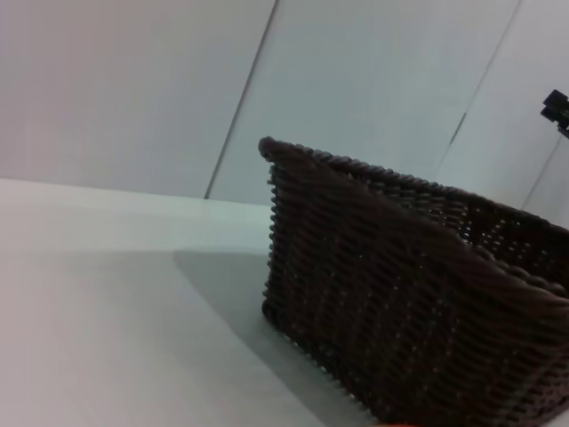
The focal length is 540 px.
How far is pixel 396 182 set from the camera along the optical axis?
0.497m

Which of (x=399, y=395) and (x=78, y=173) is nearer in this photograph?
(x=399, y=395)

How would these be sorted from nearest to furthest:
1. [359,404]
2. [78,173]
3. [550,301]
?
[550,301] < [359,404] < [78,173]

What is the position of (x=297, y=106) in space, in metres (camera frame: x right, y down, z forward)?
(0.022, -0.128, 0.630)

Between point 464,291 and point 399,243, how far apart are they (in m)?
0.048

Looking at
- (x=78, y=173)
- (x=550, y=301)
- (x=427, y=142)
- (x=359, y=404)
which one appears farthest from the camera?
(x=427, y=142)

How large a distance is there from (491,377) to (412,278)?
70 millimetres

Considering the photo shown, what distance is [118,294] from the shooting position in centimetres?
40.1

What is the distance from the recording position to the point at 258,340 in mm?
417

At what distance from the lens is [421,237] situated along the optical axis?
313 millimetres

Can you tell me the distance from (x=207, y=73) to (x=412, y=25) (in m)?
0.271

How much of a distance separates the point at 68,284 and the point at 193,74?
0.833 ft

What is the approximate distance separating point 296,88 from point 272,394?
1.205 feet

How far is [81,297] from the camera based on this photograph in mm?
381

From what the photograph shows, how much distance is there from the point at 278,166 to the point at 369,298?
0.113 metres

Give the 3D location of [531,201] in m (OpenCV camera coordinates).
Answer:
(0.476, -0.027, 1.031)

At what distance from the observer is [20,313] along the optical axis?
0.341m

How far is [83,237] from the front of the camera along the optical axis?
45.8 centimetres

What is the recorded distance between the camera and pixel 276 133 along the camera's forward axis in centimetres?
63.6

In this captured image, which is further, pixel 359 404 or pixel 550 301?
pixel 359 404

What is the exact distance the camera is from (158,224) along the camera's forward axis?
21.14 inches

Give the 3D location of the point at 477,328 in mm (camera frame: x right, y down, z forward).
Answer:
(112, 64, 307)

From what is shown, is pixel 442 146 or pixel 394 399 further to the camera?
pixel 442 146
